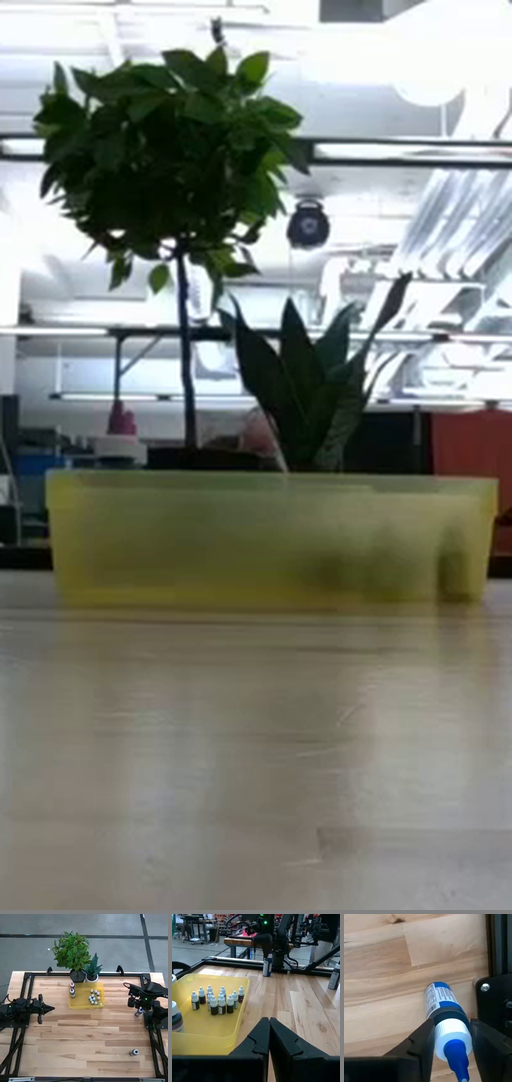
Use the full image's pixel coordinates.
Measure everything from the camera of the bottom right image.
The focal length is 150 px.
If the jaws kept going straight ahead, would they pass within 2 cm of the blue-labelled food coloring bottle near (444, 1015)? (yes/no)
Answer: Yes
